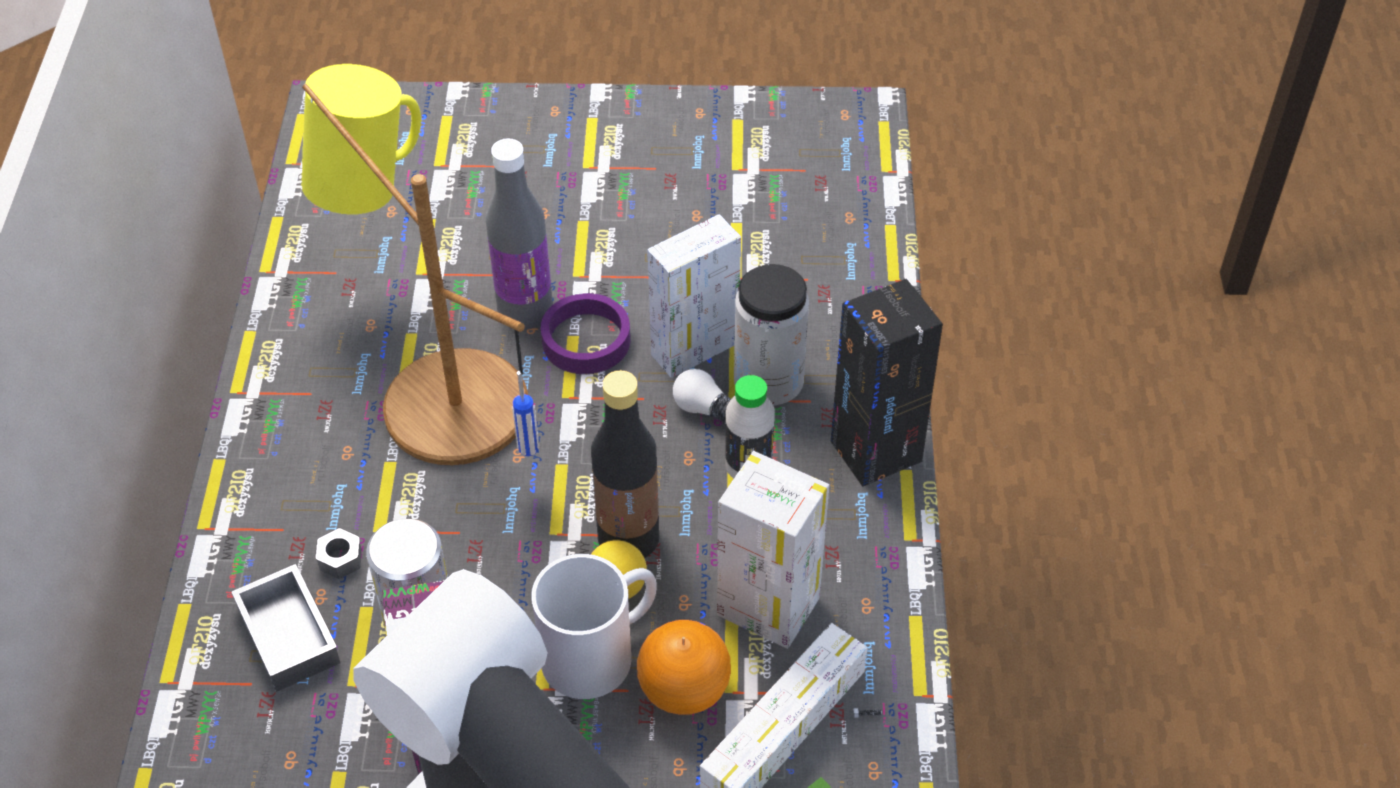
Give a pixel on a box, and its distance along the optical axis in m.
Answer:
(693, 294), 1.810 m

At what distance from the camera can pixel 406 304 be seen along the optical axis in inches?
76.90

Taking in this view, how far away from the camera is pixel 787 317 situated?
1.760 metres

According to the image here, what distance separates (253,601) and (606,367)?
434mm

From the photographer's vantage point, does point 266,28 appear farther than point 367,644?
Yes

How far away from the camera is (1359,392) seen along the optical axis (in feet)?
10.111

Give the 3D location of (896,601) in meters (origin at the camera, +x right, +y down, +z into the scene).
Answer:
(0.185, 0.196, 1.710)

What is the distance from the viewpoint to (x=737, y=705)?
1639mm

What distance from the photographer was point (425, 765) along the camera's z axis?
133.8 centimetres

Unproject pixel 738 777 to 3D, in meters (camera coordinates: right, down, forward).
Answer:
(0.033, 0.327, 1.544)

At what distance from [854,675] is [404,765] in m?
0.409

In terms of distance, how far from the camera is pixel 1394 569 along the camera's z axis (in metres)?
2.851

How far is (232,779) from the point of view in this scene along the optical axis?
1.593 meters

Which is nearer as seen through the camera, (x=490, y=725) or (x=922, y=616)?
(x=490, y=725)

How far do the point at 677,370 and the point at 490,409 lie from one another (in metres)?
0.198

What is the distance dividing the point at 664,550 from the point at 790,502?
0.741 feet

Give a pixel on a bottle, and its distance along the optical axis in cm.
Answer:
(625, 469), 162.9 cm

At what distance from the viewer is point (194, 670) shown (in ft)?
5.458
